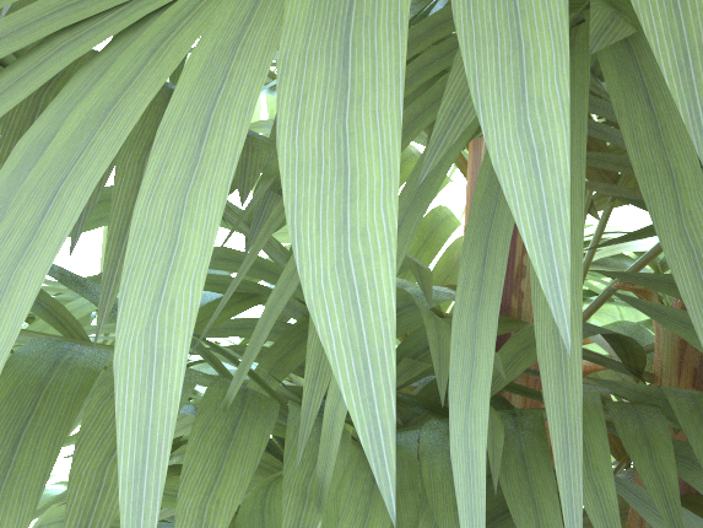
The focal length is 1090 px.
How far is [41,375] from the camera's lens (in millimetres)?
212

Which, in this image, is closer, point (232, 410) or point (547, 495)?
point (232, 410)

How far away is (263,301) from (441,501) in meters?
0.11

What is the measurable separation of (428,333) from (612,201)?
0.68ft

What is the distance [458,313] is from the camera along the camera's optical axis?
205 millimetres

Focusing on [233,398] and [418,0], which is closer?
[233,398]

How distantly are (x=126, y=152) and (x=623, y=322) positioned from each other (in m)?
0.41

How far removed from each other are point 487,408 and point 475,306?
19 mm

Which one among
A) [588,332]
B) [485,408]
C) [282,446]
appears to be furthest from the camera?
[282,446]

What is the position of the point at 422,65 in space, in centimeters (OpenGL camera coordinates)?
(2, 4, -24)

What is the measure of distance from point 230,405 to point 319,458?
3 cm

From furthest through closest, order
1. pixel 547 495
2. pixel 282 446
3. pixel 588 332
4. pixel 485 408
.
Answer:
pixel 282 446 > pixel 588 332 > pixel 547 495 > pixel 485 408

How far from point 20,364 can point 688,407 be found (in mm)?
185

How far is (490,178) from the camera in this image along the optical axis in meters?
0.21

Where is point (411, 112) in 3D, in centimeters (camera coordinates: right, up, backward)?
(1, 3, -23)

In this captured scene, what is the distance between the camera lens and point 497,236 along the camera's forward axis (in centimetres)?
21

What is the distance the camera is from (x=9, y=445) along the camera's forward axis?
20cm

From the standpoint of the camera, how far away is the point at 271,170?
26cm

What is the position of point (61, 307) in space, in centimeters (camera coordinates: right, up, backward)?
(-7, -1, -26)

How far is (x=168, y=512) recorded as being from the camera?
415mm

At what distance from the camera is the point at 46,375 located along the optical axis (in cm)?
21

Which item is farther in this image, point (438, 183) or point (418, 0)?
point (418, 0)

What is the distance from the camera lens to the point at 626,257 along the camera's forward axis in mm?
545
